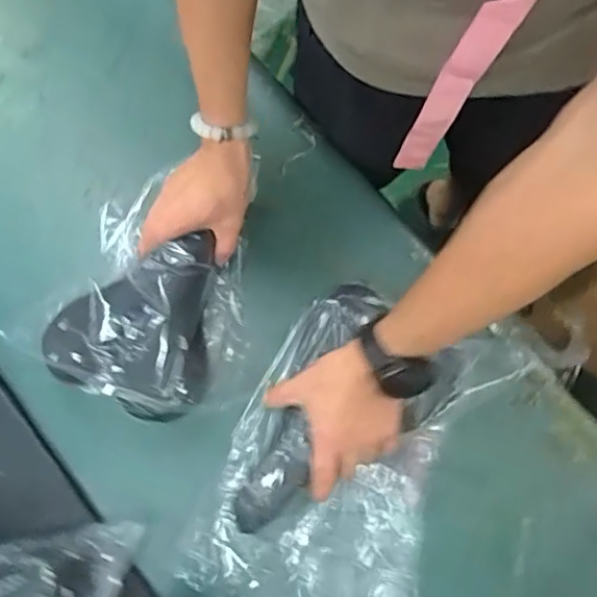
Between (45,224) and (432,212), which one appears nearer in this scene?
(45,224)

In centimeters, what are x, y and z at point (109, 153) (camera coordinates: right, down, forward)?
(-21.7, -16.5, 67.8)

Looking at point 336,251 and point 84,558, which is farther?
point 336,251

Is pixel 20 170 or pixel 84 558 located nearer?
pixel 84 558

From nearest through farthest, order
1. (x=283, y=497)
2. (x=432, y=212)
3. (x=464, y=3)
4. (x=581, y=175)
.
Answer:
(x=581, y=175), (x=464, y=3), (x=283, y=497), (x=432, y=212)

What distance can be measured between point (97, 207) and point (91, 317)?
0.588ft

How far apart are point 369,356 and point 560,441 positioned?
285 millimetres

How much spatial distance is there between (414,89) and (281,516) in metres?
0.420

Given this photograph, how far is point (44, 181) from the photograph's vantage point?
0.664 metres

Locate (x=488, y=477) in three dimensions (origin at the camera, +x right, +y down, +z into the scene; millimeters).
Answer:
(192, 186, 635)

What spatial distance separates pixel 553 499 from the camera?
63.5 cm

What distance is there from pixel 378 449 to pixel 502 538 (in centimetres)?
17.8

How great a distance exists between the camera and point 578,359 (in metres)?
0.875

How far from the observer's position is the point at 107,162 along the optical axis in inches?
26.63

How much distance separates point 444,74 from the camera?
1.799ft

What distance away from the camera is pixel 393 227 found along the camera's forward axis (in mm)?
688

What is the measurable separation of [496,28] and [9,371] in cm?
54.4

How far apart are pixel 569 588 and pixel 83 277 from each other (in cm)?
58.6

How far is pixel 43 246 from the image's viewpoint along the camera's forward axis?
0.647 meters

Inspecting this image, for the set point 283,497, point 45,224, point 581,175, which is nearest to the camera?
point 581,175

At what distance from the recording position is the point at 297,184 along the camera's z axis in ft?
2.300

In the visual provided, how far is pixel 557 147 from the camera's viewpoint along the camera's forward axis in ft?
1.196

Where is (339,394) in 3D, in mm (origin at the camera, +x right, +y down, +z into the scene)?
(33, 82, 514)
